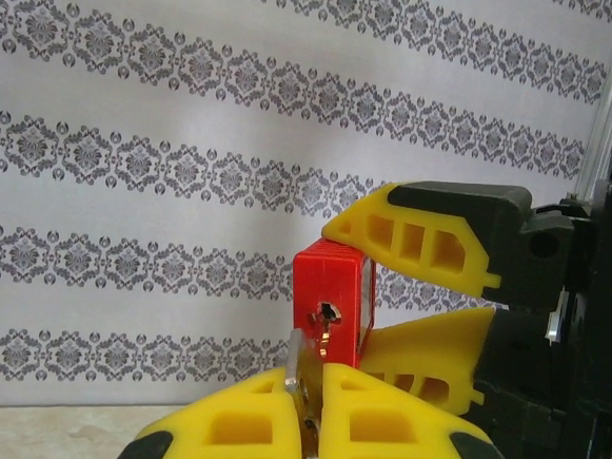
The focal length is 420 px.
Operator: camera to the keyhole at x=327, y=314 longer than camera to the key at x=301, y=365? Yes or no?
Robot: yes
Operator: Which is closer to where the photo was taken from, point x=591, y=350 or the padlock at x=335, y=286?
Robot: point x=591, y=350
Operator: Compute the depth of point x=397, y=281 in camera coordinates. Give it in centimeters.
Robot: 68.6 centimeters
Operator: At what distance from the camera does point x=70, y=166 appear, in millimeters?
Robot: 508 millimeters
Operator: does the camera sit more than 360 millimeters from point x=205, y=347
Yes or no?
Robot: yes
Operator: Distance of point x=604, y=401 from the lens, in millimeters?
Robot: 86 millimeters
